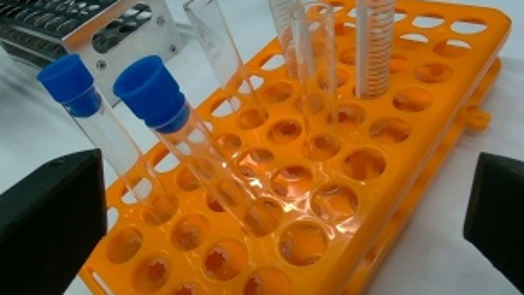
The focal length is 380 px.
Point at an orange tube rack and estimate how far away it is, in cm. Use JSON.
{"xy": [188, 280], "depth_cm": 14.6}
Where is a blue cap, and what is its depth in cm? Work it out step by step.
Position in the image: (145, 88)
Endpoints: (127, 66), (185, 124)
Size in the image = √((185 - 127)² + (124 - 66)²) = 82 px
Actual size ≈ 2.3 cm
Depth = focal length × actual size / size in the image = 380 × 2.3 / 82 = 10.7 cm
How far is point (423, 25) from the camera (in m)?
0.27
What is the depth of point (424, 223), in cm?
18.6
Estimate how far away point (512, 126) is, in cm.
20.9
